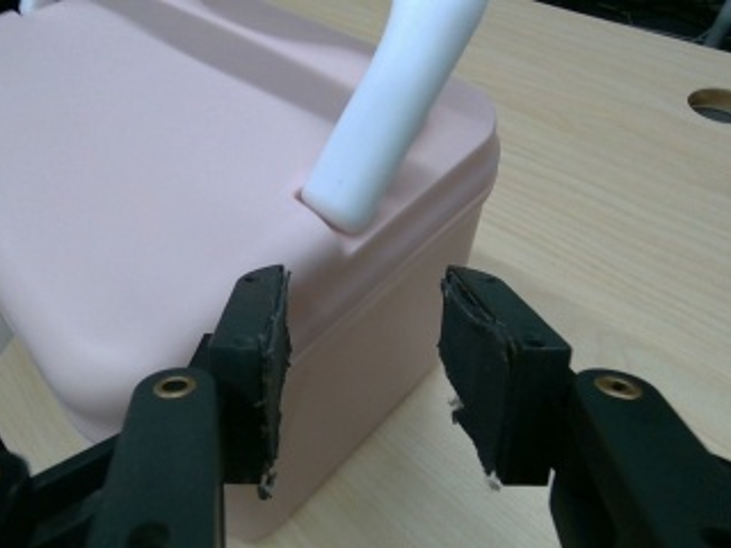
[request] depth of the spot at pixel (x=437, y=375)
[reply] 10.4 inches or so.
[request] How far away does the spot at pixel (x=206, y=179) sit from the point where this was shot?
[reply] 5.4 inches or so.
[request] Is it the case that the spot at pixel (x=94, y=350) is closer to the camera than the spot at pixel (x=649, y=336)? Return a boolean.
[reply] True
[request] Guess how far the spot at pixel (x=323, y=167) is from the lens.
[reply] Somewhere near 5.0 inches.
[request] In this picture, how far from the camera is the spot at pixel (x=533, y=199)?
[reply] 13.7 inches from the camera.
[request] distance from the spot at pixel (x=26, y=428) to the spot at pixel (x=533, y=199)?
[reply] Looks like 13.2 inches.
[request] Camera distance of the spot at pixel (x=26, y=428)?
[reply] About 9.4 inches from the camera.
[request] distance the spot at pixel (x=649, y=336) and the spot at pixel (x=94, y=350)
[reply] I get 10.9 inches.
